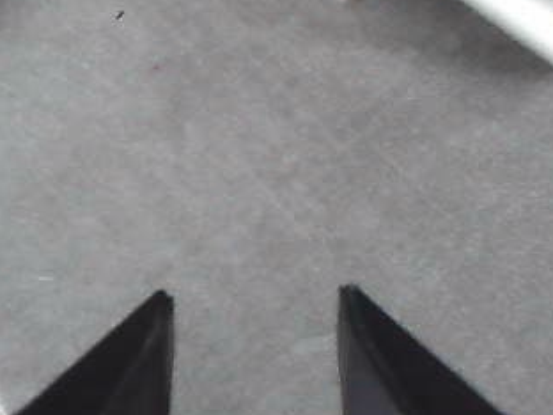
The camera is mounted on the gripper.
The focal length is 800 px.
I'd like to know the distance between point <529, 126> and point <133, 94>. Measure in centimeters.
It comes to 19.1 cm.
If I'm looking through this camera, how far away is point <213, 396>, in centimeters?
33.5 cm from the camera.
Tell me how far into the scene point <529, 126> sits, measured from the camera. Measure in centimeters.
I'd say 35.5 cm.
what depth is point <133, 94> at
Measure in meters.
Approximately 0.401 m.
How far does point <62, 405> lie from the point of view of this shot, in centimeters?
Looks like 8.9 cm.
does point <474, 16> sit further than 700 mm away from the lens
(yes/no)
no
